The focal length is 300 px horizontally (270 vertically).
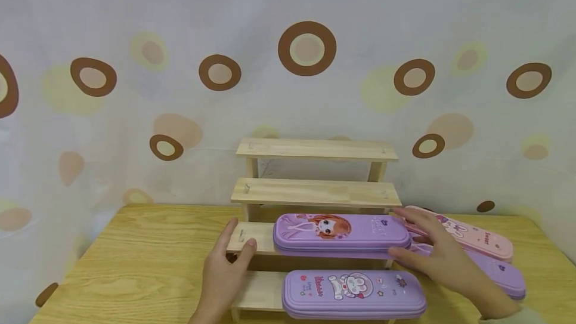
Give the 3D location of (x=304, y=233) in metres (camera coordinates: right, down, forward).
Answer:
(0.026, 0.124, 0.475)

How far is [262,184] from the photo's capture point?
1.832 ft

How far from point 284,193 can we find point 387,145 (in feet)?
0.718

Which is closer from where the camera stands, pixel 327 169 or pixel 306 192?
pixel 306 192

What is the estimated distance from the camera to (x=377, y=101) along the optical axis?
0.577m

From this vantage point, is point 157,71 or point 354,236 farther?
point 157,71

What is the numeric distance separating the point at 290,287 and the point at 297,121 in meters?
0.331

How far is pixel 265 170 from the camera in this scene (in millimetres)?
670

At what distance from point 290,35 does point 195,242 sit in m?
0.501

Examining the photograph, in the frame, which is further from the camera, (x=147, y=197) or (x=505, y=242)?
(x=147, y=197)

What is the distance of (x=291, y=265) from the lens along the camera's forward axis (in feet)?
1.862

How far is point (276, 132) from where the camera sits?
612 mm

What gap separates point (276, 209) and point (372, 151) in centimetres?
31.5

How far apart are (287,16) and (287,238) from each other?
391 mm

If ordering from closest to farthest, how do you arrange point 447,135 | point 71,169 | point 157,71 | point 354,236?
point 354,236 < point 157,71 < point 71,169 < point 447,135

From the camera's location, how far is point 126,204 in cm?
73.0

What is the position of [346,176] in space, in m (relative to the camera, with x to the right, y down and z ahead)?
(0.127, 0.035, 0.645)

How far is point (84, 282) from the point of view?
1.862ft

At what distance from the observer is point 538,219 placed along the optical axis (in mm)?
732

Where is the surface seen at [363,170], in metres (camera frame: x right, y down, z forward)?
(0.163, 0.019, 0.635)

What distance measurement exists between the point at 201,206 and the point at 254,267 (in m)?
0.275

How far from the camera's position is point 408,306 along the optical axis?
44.4cm

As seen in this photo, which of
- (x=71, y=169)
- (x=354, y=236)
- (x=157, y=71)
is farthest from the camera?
(x=71, y=169)
